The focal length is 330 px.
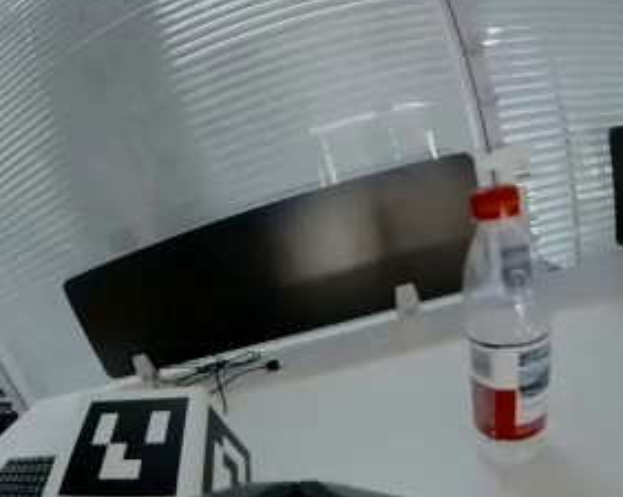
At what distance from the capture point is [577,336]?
36.7 cm

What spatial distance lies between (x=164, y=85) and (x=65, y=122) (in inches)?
9.01

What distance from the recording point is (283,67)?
0.561 meters

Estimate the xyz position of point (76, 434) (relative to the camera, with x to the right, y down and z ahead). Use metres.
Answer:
(-0.106, 0.079, 0.114)

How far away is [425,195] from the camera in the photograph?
1.764 feet

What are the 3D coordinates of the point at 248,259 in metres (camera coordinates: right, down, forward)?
(-0.106, 0.017, 0.561)

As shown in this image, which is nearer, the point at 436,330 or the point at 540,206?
the point at 436,330

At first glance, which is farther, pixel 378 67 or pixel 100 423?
pixel 378 67

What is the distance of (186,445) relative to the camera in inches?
4.63

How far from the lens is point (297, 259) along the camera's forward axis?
0.559 meters

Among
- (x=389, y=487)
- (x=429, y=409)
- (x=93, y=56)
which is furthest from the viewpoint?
(x=93, y=56)

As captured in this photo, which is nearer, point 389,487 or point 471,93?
point 389,487

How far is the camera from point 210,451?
0.419 feet

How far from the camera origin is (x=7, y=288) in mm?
636

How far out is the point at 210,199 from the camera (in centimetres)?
59.7

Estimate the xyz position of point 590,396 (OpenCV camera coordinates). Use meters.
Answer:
(0.293, 0.137, 0.267)

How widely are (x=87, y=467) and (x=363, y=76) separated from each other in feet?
2.051

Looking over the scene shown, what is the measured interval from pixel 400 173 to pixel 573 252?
0.389 meters

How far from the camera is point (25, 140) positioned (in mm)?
584

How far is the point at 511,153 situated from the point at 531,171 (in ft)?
0.293

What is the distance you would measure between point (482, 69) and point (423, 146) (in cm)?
18.0

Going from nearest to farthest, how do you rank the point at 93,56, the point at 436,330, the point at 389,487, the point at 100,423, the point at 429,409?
the point at 100,423 < the point at 389,487 < the point at 429,409 < the point at 436,330 < the point at 93,56

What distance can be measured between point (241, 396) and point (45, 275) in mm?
551
